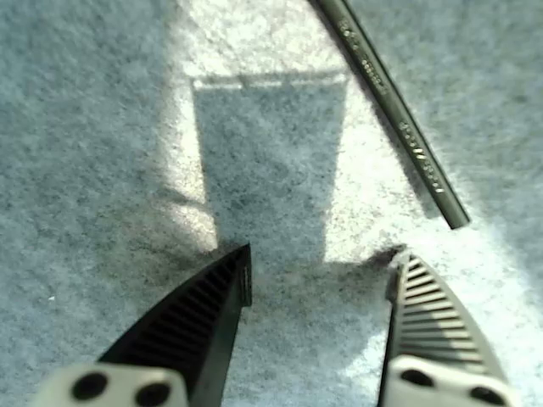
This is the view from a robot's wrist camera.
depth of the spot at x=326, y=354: 15.7 cm
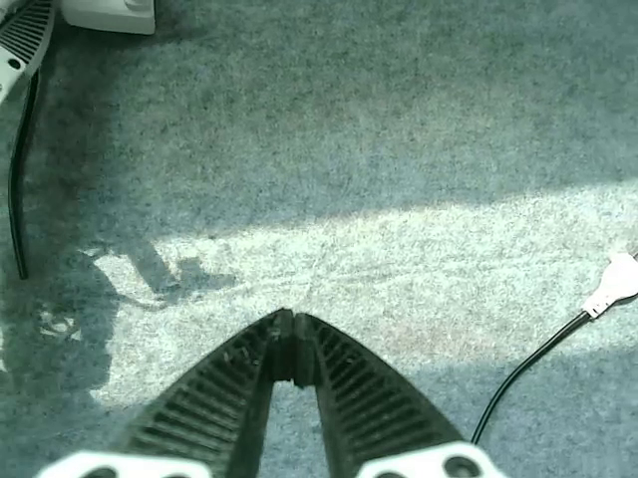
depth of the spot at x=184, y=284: 25.7 cm
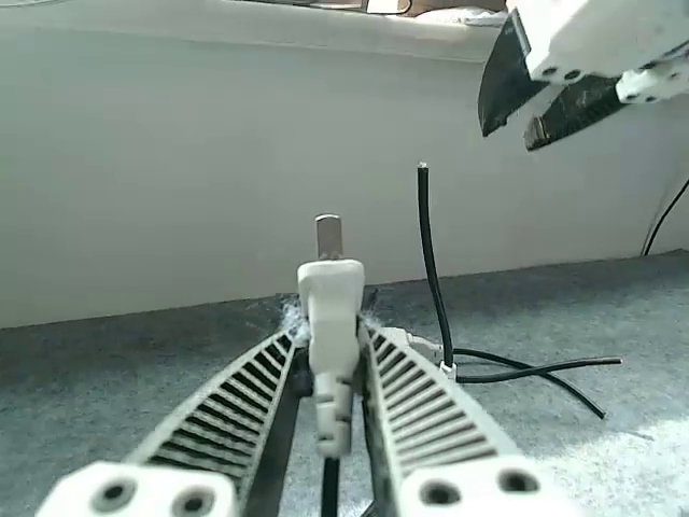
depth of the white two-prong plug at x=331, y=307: 12.1 cm
